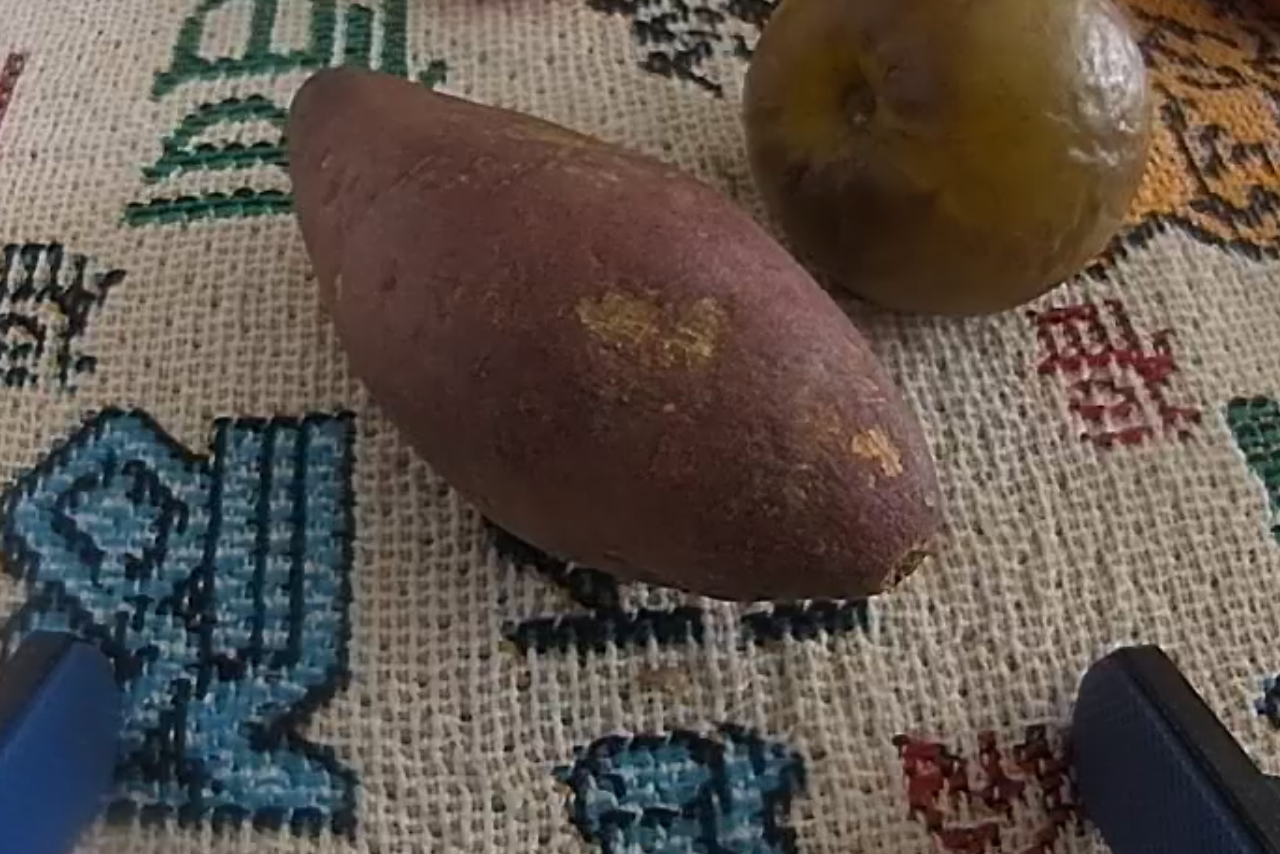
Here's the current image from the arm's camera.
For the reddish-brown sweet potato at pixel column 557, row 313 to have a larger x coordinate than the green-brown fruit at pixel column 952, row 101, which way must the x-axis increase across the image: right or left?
Left
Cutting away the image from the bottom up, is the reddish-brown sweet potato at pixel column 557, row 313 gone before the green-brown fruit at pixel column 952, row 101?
Yes
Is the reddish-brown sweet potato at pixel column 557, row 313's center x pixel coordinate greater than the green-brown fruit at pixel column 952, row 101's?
No
